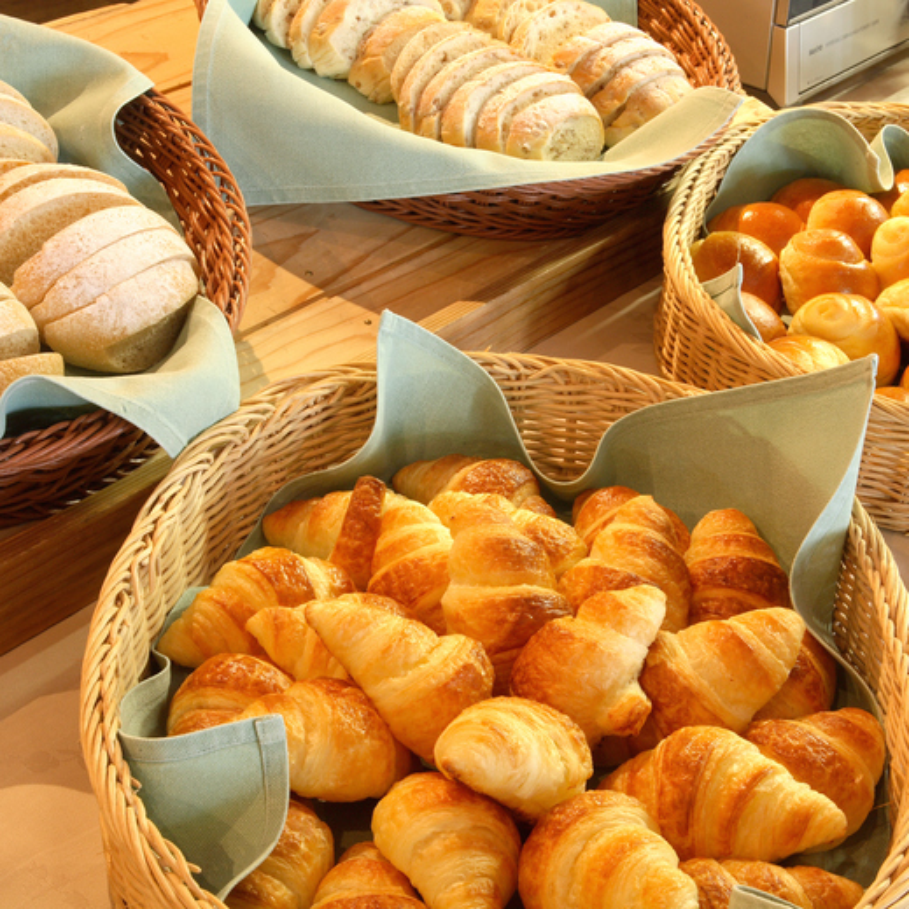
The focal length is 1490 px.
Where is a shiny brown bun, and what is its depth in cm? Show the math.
Pixel: (852, 330)
Edges: (806, 303), (899, 356)
Apparent span = sqrt((899 - 806)^2 + (356 - 303)^2) = 107 px
True span ≈ 6.3 cm
Depth = focal length * true span / apparent span = 1490 * 6.3 / 107 = 87.7 cm
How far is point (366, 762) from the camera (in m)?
0.648
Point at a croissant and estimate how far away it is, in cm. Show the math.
Pixel: (727, 799)
Edges: (620, 766), (843, 834)
Apparent span = sqrt((843 - 620)^2 + (834 - 766)^2) = 233 px
True span ≈ 9.7 cm
Depth = focal length * true span / apparent span = 1490 * 9.7 / 233 = 62.0 cm
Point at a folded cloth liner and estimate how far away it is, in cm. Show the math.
Pixel: (641, 454)
Edges: (121, 717), (867, 407)
Apparent span = sqrt((867 - 121)^2 + (717 - 407)^2) = 808 px
True span ≈ 40.6 cm
Depth = focal length * true span / apparent span = 1490 * 40.6 / 808 = 74.9 cm
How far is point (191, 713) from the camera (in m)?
0.663
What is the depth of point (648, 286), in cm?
103.7
